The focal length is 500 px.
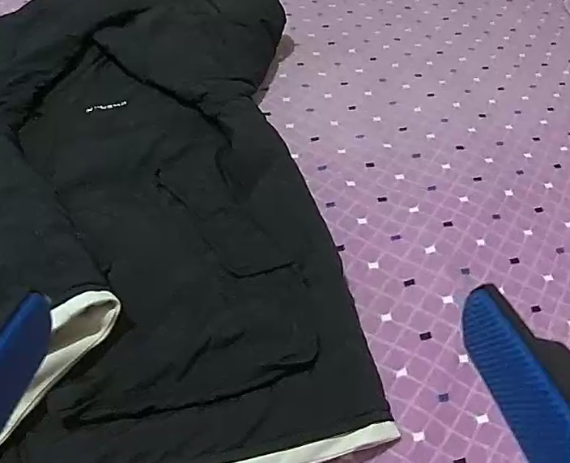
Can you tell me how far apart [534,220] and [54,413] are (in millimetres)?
429

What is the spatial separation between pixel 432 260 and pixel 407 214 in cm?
5.7

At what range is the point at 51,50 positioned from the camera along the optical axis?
1.909 feet

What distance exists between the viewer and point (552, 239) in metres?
0.417

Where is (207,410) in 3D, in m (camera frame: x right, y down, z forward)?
(-0.047, 0.116, 0.306)

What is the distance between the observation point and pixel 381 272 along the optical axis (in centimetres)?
41.3

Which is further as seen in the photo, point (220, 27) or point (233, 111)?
point (220, 27)

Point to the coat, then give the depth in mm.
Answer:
[141,226], 395 mm

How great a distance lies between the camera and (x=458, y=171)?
1.595ft

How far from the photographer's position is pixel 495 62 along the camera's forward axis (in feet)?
2.044

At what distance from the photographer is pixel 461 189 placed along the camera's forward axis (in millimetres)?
467

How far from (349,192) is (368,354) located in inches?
7.24

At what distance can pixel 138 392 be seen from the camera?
1.007 feet

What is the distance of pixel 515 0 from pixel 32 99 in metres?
0.800

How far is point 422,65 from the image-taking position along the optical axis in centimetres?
62.4

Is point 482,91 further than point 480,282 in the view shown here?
Yes

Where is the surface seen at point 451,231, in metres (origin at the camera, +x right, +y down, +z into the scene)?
(0.149, 0.003, 0.435)

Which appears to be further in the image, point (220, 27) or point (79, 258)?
point (220, 27)
